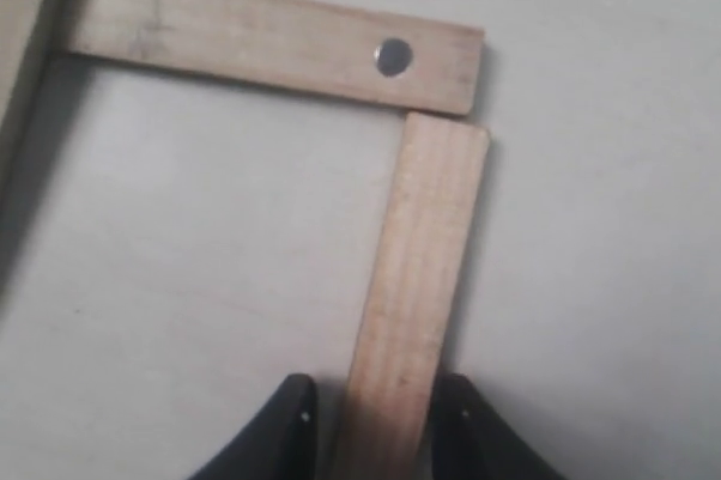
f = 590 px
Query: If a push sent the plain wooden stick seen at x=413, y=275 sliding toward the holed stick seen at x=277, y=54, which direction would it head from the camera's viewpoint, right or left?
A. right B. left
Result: B
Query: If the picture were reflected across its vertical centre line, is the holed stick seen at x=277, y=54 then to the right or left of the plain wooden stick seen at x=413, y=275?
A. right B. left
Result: A
